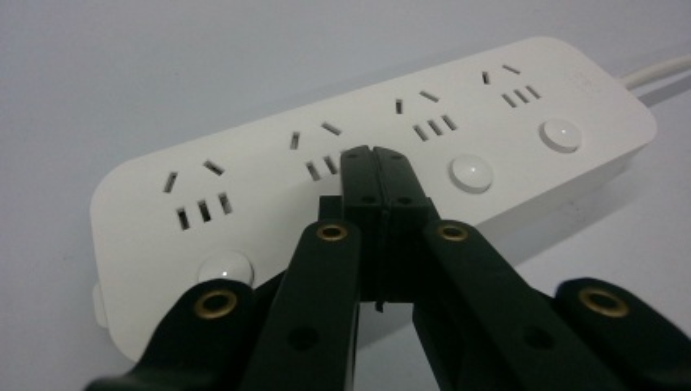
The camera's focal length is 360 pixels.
1. By how much does the camera's distance to point (580, 39) exceed its distance to point (519, 80)?
2.9 inches
2. How far off is the white power strip at (457, 123) from whoever took this picture?
5.2 inches
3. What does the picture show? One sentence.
A black gripper is in front of a white power strip with several sockets and round buttons, lying on a pale surface.
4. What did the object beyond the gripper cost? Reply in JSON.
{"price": null, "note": "can't tell from the photo"}
5. Point (429, 163) or point (351, 175): which one is nearer the camera?
point (351, 175)
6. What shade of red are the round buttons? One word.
White
7. What is the distance between the camera and point (642, 206)?
6.1 inches
